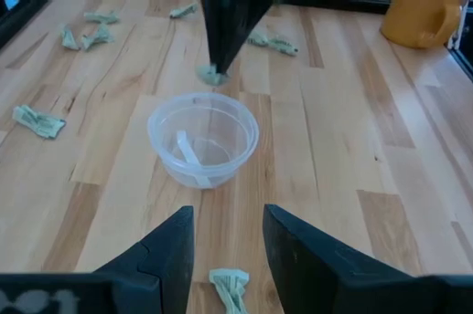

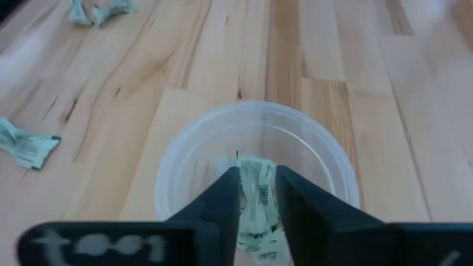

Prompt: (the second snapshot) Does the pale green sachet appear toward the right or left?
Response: left

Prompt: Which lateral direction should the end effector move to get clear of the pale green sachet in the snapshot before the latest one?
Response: right

